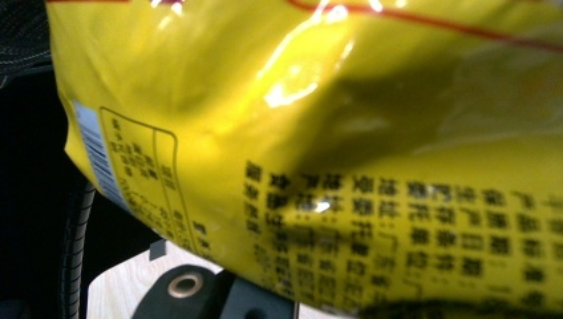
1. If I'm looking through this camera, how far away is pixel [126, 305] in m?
That's 0.301m.
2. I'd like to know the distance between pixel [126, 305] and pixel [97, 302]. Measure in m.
About 0.045m.
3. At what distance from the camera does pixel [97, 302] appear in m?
The depth is 0.318m.
